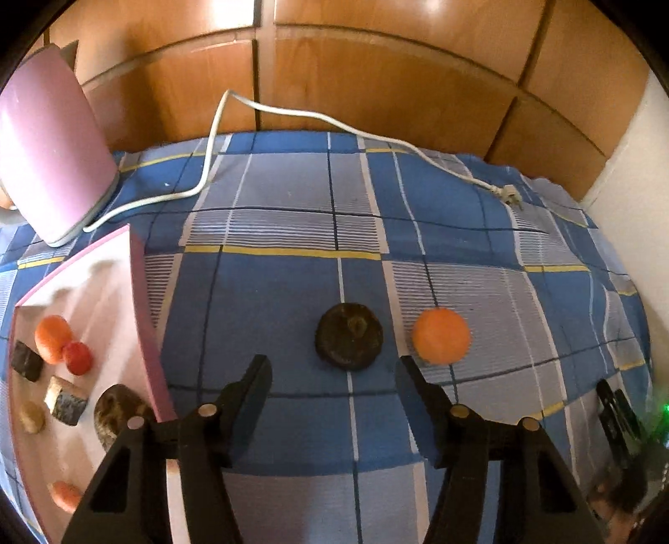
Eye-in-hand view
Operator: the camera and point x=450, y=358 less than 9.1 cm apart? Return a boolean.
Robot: False
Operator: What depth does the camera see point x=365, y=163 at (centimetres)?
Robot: 28 cm
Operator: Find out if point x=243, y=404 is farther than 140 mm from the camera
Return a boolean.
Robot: False
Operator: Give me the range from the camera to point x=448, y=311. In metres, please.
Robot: 0.15 m
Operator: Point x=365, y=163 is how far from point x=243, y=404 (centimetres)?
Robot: 28 cm
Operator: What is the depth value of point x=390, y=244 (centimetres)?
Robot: 22 cm
